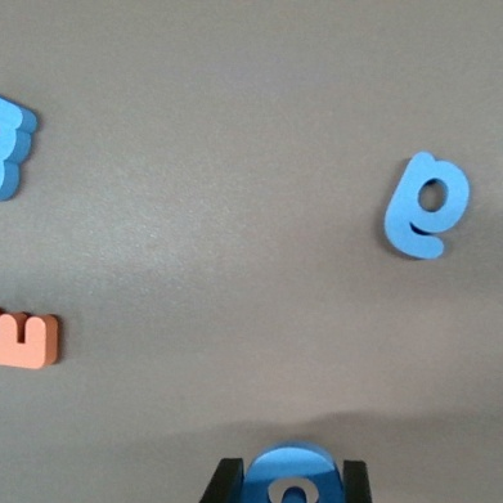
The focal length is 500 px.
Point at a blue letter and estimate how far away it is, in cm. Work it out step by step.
Location: (412, 225)
Edge pixels: (403, 253), (449, 162)
Span in pixels = √((449 - 403)² + (253 - 162)²) = 102 px
Real span ≈ 3.4 cm
Distance from the camera = focal length × real span / span in pixels = 500 × 3.4 / 102 = 16.7 cm
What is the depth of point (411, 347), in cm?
18.4
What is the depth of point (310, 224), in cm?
18.0
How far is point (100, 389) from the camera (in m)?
0.194
